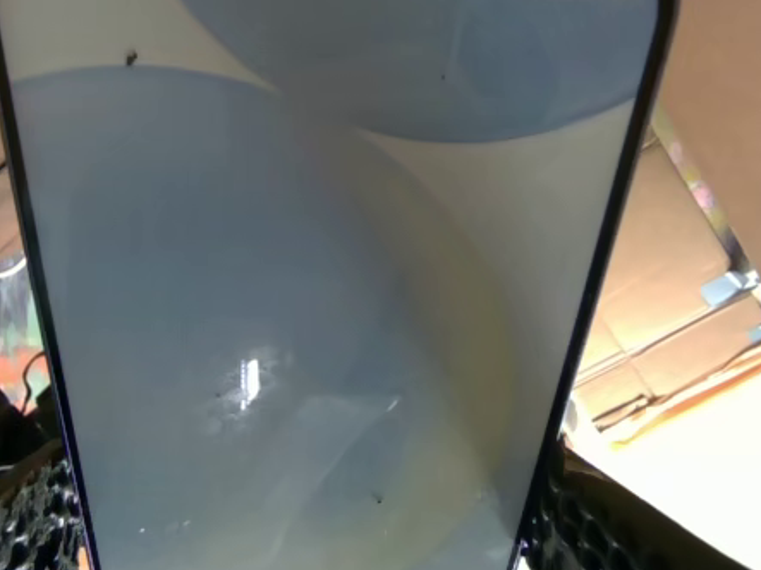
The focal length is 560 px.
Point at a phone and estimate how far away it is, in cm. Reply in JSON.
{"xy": [322, 138], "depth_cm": 6.6}
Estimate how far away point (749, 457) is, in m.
1.01
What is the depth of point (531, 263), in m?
0.07
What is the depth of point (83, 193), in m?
0.07
